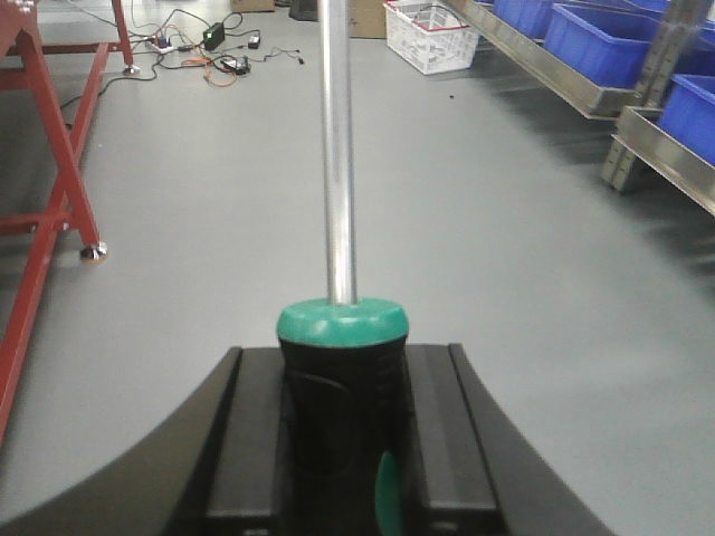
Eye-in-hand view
So how far away from us is the point at x=346, y=328 in this picture (feet)? Format: JSON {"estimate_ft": 0.3}
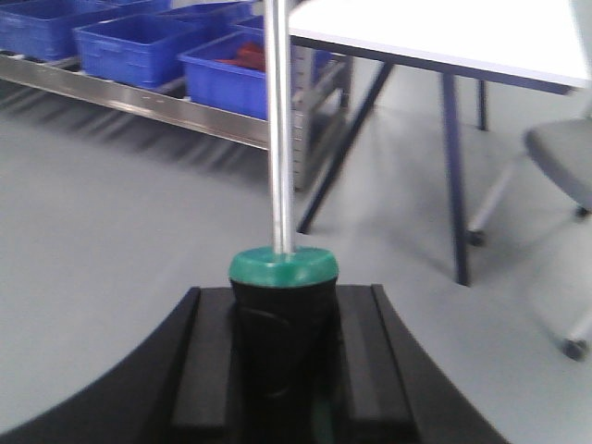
So how far away from us is the point at x=254, y=214 in this picture (feet)? Format: JSON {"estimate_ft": 5.6}
